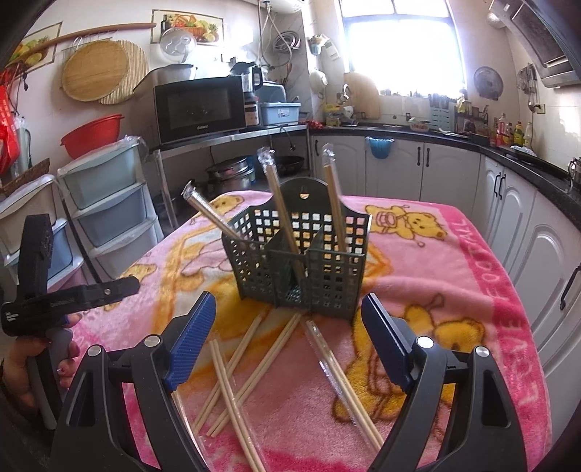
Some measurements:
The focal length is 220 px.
**what depth is the basket @ (301,268) at
Answer in m. Digits only.**
0.252

**Which is the more distant of the spot at (366,380) and the spot at (415,308)?**
spot at (415,308)

**In this picture, how far from the camera is the blanket @ (453,290)? Answer in m. Digits only.**
0.257

**The spot at (304,291) or the spot at (155,72): which one is farther away from the camera?**
spot at (155,72)

**Less than 0.5 meters between the lens and the spot at (475,181)?**
nope

